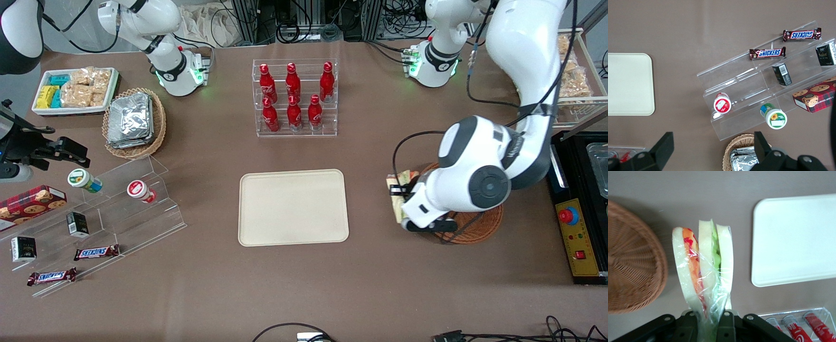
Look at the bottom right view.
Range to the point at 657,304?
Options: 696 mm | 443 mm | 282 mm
443 mm
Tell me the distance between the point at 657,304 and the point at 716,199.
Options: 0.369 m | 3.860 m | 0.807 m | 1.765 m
0.369 m
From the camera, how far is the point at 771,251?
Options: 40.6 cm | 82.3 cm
40.6 cm
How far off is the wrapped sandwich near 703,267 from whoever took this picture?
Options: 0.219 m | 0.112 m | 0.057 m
0.112 m
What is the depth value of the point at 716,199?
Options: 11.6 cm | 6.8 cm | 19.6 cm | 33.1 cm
33.1 cm
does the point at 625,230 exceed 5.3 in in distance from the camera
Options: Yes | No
Yes
